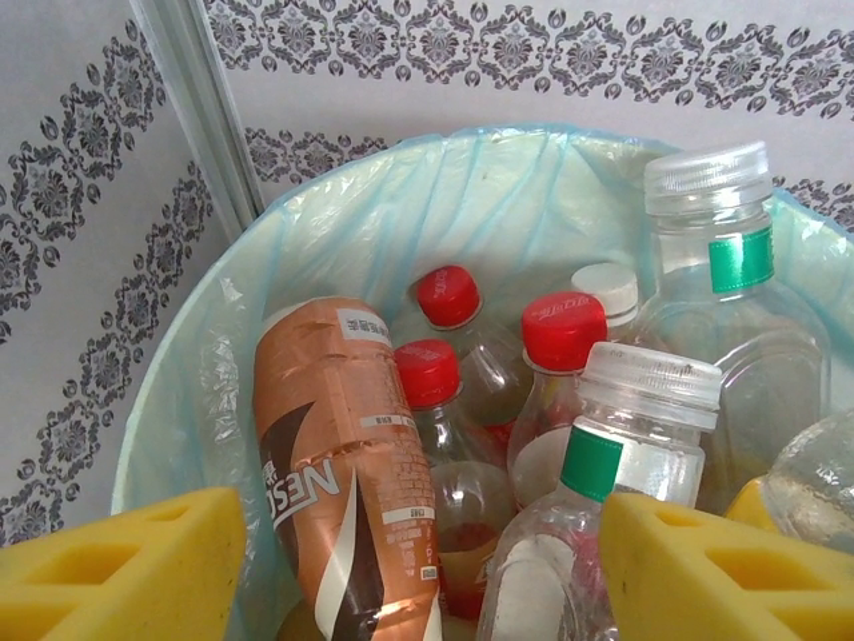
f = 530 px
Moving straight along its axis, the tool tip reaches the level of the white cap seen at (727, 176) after 111 mm.
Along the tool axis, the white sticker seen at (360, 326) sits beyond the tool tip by 106 mm.
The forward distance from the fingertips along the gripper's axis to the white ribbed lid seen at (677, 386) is 63 mm.
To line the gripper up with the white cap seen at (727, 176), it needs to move 103 mm right.
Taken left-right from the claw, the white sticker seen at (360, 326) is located 23 mm left.
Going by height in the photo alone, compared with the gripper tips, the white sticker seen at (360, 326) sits higher.
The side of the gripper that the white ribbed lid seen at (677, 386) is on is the right.
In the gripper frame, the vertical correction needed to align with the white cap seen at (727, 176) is 40 mm up.
